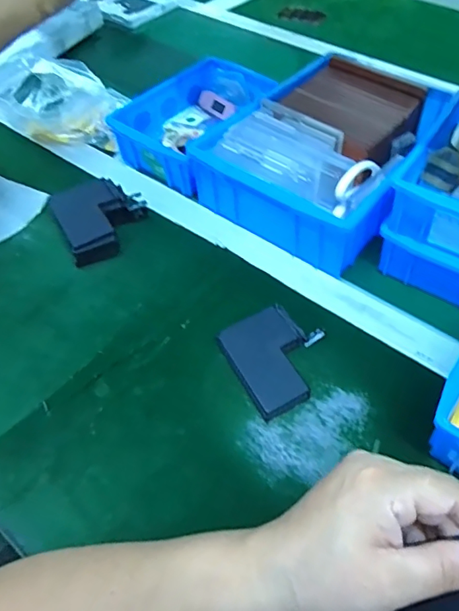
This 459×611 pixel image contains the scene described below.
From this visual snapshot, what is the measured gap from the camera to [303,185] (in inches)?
19.95

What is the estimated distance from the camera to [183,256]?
0.53 m

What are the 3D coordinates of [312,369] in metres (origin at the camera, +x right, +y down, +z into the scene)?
(0.072, 0.055, 0.438)

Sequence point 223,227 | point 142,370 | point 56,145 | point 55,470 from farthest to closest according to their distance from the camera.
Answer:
point 56,145
point 223,227
point 142,370
point 55,470

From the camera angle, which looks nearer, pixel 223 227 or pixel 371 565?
pixel 371 565

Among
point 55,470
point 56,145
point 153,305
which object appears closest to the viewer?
point 55,470

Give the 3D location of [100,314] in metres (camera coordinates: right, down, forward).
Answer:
(-0.121, 0.007, 0.490)

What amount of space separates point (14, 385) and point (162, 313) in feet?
0.45

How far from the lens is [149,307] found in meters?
0.49

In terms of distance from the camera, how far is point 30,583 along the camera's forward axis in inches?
11.93

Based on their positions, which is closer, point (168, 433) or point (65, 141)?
point (168, 433)

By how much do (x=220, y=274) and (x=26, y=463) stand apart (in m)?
0.23

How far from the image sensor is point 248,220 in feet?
1.76

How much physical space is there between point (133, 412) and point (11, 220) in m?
0.29

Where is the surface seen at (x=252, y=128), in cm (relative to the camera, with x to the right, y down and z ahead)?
(2.6, -19.9, 54.4)

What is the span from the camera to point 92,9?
883mm

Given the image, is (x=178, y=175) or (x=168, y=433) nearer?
(x=168, y=433)

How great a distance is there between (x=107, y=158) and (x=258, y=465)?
1.428 ft

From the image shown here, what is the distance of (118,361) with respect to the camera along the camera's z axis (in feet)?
1.49

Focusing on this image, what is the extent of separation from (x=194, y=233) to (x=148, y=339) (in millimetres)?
142

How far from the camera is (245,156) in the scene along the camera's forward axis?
1.710 feet

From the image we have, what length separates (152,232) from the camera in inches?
22.10

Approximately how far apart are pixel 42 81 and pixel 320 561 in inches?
25.95
